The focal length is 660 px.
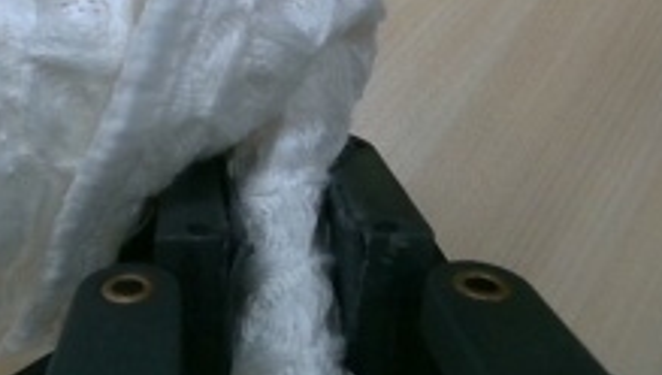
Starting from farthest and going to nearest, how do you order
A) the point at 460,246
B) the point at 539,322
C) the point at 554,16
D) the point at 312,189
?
the point at 554,16 → the point at 460,246 → the point at 312,189 → the point at 539,322

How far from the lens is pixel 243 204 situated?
88 mm

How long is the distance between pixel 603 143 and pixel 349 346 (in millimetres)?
153

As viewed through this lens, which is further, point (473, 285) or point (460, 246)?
point (460, 246)

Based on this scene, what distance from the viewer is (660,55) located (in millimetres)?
226

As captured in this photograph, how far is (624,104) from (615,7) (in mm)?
39

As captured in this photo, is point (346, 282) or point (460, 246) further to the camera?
point (460, 246)

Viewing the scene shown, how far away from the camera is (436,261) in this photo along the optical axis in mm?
80

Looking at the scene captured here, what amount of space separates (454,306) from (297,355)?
0.020m

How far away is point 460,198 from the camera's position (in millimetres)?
202

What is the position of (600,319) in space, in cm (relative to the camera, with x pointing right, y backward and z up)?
(6.8, -18.7, -3.3)

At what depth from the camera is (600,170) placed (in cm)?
20.7

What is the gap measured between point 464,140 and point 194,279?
0.148 m

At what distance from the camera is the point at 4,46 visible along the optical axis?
0.073 m

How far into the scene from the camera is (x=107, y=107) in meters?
0.076

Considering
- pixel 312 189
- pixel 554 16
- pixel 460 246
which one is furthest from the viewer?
pixel 554 16

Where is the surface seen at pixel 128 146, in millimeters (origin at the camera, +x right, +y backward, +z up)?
(-25, -78, 5)

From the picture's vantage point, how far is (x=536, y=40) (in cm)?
22.9

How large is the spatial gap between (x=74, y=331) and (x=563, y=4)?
21.6cm

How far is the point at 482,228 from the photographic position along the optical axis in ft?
0.649

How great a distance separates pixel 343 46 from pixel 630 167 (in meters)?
0.142

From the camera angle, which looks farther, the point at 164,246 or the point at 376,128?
the point at 376,128

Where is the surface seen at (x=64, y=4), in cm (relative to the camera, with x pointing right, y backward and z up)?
(-3.3, -7.5, 2.3)
